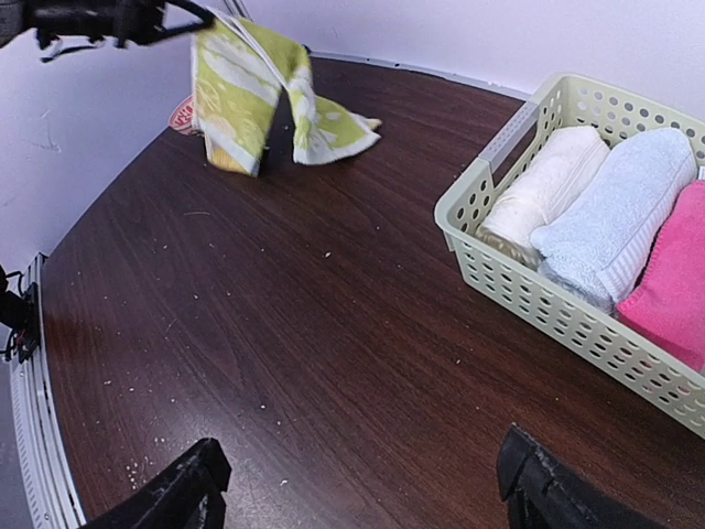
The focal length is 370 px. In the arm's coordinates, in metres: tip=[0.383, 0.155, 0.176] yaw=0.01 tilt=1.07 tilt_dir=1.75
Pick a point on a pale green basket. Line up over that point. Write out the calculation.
Pale green basket: at (568, 99)
Going straight down, the gripper lands at: (435, 481)
Gap right in the image ≈ 0.174 m
Gap up in the image ≈ 0.274 m
Image right, in the arm's axes = (cos(yaw), sin(yaw)) = (cos(0.01), sin(0.01)) = (1.000, 0.010)
Image up, in the arm's axes = (-sin(yaw), cos(yaw)) = (-0.010, 1.000)
Move = gap right * image right + gap up * image up = 0.174 * (1.000, 0.010) + 0.274 * (-0.010, 1.000) = (0.171, 0.276) m
Target = tip + move = (0.383, 0.155) + (0.171, 0.276) = (0.554, 0.431) m
Length of the move = sqrt(0.171^2 + 0.276^2) = 0.325 m
Lined up already (within 0.02 m)? 0.325 >= 0.02, so no
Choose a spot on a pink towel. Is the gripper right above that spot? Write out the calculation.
Pink towel: at (664, 309)
Going straight down, the gripper lands at: (435, 481)
Gap right in the image ≈ 0.152 m
Gap up in the image ≈ 0.062 m
Image right, in the arm's axes = (cos(yaw), sin(yaw)) = (cos(0.01), sin(0.01)) = (1.000, 0.010)
Image up, in the arm's axes = (-sin(yaw), cos(yaw)) = (-0.010, 1.000)
Move = gap right * image right + gap up * image up = 0.152 * (1.000, 0.010) + 0.062 * (-0.010, 1.000) = (0.151, 0.064) m
Target = tip + move = (0.383, 0.155) + (0.151, 0.064) = (0.534, 0.219) m
Length of the move = sqrt(0.151^2 + 0.064^2) = 0.164 m
Lined up (within 0.02 m)? 0.164 >= 0.02, so no
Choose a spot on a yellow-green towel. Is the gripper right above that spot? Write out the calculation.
Yellow-green towel: at (243, 63)
Going straight down, the gripper lands at: (435, 481)
Gap right in the image ≈ -0.139 m
Gap up in the image ≈ 0.388 m
Image right, in the arm's axes = (cos(yaw), sin(yaw)) = (cos(0.01), sin(0.01)) = (1.000, 0.010)
Image up, in the arm's axes = (-sin(yaw), cos(yaw)) = (-0.010, 1.000)
Move = gap right * image right + gap up * image up = -0.139 * (1.000, 0.010) + 0.388 * (-0.010, 1.000) = (-0.143, 0.387) m
Target = tip + move = (0.383, 0.155) + (-0.143, 0.387) = (0.240, 0.542) m
Length of the move = sqrt((-0.143)^2 + 0.387^2) = 0.413 m
Lined up (within 0.02 m)? 0.413 >= 0.02, so no
